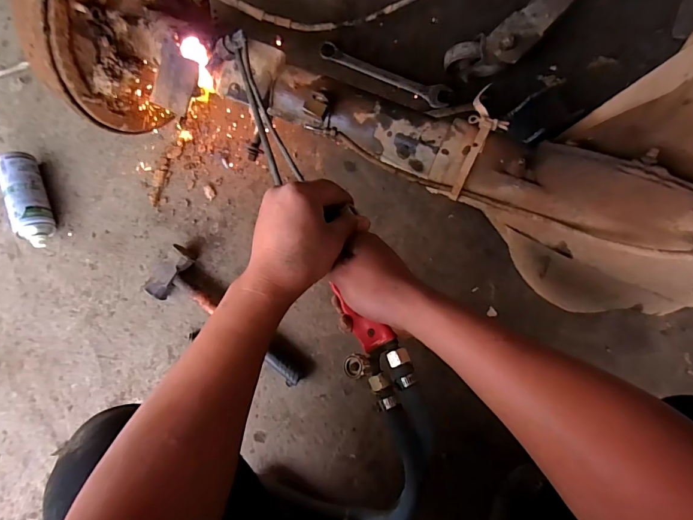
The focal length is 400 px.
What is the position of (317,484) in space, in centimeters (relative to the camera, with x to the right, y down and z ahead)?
(-4.8, 37.1, 65.6)

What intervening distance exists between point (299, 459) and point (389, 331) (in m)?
0.406

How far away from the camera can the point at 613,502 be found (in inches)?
9.24

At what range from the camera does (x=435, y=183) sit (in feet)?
1.666

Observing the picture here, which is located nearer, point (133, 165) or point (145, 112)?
point (145, 112)

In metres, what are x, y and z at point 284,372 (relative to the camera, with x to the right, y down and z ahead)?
(-0.104, 0.186, 0.660)

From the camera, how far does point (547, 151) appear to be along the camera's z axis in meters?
0.457

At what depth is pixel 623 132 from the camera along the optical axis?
42.5cm

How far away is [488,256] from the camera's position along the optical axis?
0.654m

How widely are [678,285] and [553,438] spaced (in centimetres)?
23.7

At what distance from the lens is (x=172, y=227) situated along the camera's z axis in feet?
2.409

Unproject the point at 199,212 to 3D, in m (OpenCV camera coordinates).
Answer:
(-0.273, -0.087, 0.731)

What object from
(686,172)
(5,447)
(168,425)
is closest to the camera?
(168,425)

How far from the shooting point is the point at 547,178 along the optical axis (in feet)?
1.427

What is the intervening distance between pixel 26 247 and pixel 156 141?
33.0 cm

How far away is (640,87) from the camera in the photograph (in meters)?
0.453

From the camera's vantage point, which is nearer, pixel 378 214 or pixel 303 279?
pixel 303 279

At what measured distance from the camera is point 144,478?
258 millimetres

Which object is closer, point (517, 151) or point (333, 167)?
point (517, 151)

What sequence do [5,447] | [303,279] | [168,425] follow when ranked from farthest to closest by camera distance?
1. [5,447]
2. [303,279]
3. [168,425]

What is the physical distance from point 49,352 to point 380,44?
2.731 feet

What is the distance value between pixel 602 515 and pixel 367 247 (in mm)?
250

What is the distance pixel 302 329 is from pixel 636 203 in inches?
19.61
